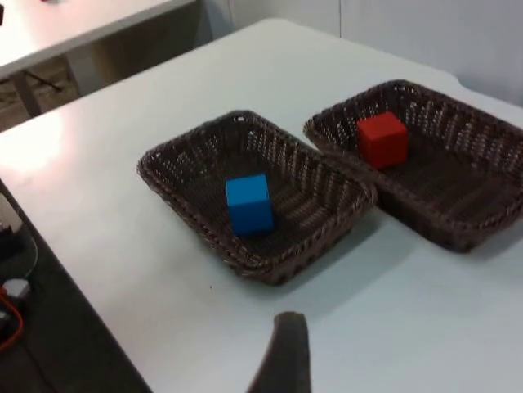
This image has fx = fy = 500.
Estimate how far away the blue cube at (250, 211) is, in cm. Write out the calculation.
True size ≈ 6.8 cm
Edges: (244, 178), (254, 233)
Size in the image = √((254 - 244)² + (233 - 178)²) = 56 px
Distance from the camera = focal length × true size / size in the image = 500 × 6.8 / 56 = 60.7 cm
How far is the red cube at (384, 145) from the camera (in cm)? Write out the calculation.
True size ≈ 6.8 cm
Edges: (376, 116), (390, 165)
Size in the image = √((390 - 376)² + (165 - 116)²) = 51 px
Distance from the camera = focal length × true size / size in the image = 500 × 6.8 / 51 = 66.7 cm
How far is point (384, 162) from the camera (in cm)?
65.8
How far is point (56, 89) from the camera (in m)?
2.63
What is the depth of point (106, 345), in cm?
145.0
